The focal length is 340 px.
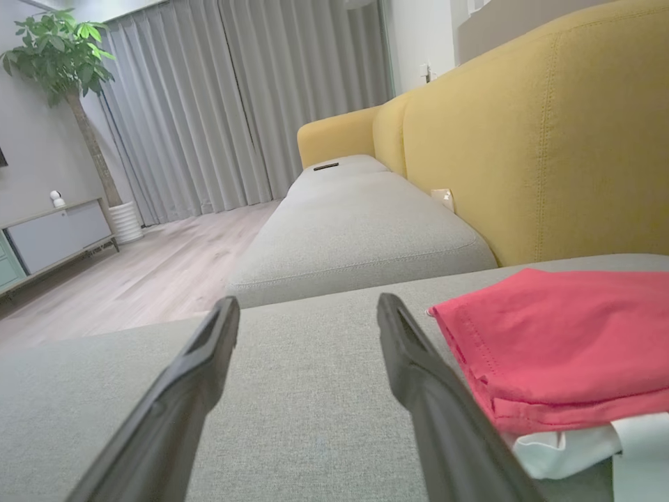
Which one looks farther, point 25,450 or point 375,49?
point 375,49

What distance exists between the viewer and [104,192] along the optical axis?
10.692 feet

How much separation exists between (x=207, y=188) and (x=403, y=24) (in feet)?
8.208

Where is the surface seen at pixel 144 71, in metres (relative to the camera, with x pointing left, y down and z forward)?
(1.975, -1.872, 3.515)

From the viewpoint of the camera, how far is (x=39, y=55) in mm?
2569

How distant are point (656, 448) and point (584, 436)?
0.097 ft

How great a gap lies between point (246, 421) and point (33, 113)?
142.88 inches

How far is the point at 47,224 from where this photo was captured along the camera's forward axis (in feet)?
7.242

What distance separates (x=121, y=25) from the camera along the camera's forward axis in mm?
3386

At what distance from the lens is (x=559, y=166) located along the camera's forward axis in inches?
21.68

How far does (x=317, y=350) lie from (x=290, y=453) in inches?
4.61

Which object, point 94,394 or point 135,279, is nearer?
point 94,394

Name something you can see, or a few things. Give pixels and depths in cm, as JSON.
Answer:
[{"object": "garment", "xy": [596, 341], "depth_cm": 21.2}]

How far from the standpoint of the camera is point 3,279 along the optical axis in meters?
1.836

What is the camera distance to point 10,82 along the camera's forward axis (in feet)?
8.101

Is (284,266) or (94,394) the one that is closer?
(94,394)

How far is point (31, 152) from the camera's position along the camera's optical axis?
2.552 meters

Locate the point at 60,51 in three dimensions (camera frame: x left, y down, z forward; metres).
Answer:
(2.181, -1.598, 2.598)
